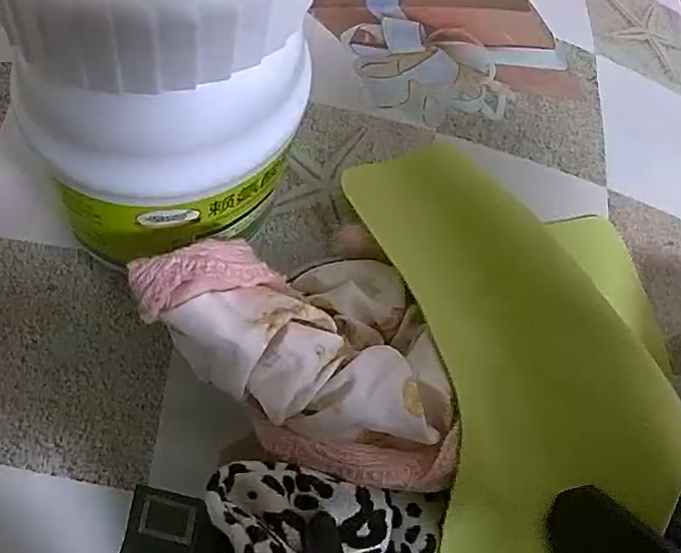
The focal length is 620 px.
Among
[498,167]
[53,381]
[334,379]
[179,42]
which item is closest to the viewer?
[179,42]

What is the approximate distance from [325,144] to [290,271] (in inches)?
1.67

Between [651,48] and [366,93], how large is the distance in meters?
0.147

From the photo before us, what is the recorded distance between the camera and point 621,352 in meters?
0.137

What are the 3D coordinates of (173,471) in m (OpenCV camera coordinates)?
(-0.042, 0.048, 0.143)

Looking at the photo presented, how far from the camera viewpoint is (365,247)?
15.3 cm

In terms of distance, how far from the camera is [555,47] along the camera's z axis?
0.220 m

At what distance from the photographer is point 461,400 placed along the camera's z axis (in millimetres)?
127

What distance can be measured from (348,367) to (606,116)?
0.163 metres

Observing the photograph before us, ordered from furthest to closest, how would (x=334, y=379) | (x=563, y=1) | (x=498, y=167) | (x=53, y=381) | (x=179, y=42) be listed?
(x=563, y=1), (x=498, y=167), (x=53, y=381), (x=334, y=379), (x=179, y=42)

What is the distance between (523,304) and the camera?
0.473 ft

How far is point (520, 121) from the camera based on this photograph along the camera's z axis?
0.203 meters

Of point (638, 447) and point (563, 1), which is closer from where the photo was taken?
point (638, 447)

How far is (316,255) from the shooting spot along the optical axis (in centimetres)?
17.0

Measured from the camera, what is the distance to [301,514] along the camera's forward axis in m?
0.108

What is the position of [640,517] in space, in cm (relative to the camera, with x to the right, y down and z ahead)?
(7.4, 5.4, 12.6)

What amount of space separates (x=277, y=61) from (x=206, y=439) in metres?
0.096

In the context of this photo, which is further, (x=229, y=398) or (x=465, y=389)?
(x=229, y=398)

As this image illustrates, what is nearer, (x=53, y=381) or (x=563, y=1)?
(x=53, y=381)

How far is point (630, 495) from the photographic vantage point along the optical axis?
127 millimetres

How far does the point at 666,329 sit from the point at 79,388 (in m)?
0.188

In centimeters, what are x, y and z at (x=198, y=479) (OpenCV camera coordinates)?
(-3.5, 5.1, 14.4)

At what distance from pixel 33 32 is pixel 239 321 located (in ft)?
0.203
